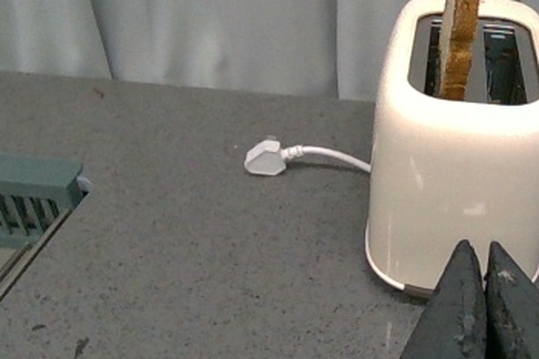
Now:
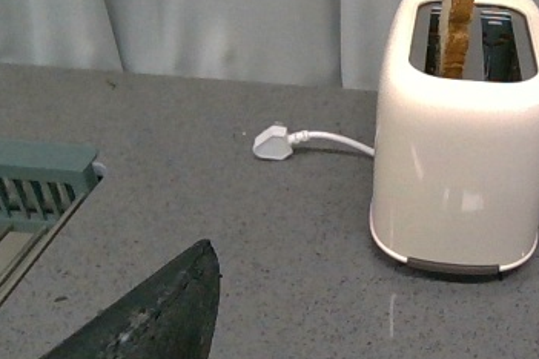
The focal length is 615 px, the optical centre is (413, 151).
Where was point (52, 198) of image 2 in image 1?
[35, 213]
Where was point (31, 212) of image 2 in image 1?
[13, 227]
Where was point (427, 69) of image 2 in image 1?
[427, 87]
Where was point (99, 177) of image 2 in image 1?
[83, 192]
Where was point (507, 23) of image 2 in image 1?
[511, 37]
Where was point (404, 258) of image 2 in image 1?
[401, 285]
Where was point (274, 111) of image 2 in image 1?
[267, 123]
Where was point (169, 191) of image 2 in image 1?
[156, 208]
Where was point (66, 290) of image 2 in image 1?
[45, 318]
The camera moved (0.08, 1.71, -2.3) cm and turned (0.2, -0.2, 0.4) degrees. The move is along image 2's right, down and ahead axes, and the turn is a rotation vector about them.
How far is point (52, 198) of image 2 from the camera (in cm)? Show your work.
Same point in image 1: (35, 213)
Lens distortion: small
Without the rotation = (35, 213) rotated by (-0.2, 0.2, -0.4) degrees = (38, 218)
Parallax in y = 218 - 198 = 20 px
Pixels from centre = 218 - 151 = 67 px
Depth = (focal length * move down - pixels from centre * move ahead) / parallax = (615 * 1.71 - 67 * (-2.3)) / 20 = (1051.65 - (-154.1)) / 20 = 1205.75 / 20 = 60.3 cm
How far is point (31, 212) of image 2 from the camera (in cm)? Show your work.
Same point in image 1: (13, 227)
Lens distortion: small
Without the rotation = (13, 227) rotated by (-0.2, 0.2, -0.4) degrees = (16, 232)
Parallax in y = 232 - 212 = 20 px
Pixels from centre = 232 - 151 = 81 px
Depth = (focal length * move down - pixels from centre * move ahead) / parallax = (615 * 1.71 - 81 * (-2.3)) / 20 = (1051.65 - (-186.3)) / 20 = 1237.95 / 20 = 61.9 cm
